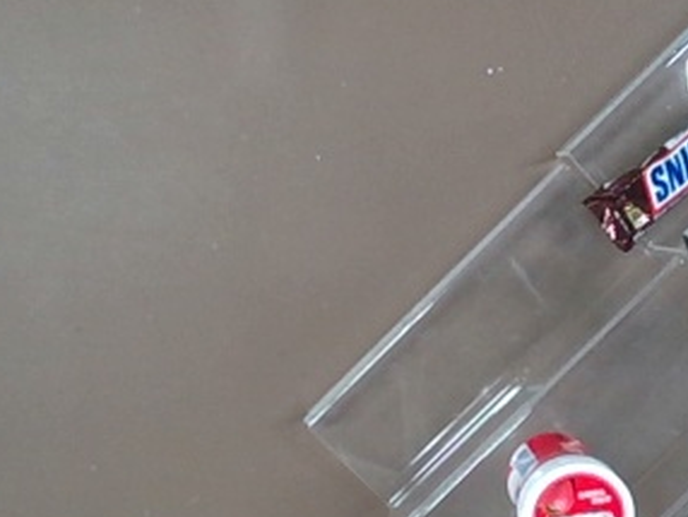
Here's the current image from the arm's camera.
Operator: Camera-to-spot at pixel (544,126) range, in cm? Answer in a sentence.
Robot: The distance between the camera and the spot at pixel (544,126) comes out to 59.9 centimeters.
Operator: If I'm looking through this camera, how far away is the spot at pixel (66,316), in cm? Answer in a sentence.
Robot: The range from the camera to the spot at pixel (66,316) is 62.2 centimeters.
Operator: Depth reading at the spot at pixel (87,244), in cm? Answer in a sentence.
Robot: Looking through the camera, the spot at pixel (87,244) is about 62.0 centimeters away.
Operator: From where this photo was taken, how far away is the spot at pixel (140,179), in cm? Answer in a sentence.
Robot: Seen from the camera, the spot at pixel (140,179) lies at a depth of 61.7 centimeters.
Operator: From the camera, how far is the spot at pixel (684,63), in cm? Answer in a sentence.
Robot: Along the camera's viewing axis, the spot at pixel (684,63) is 58.7 centimeters out.
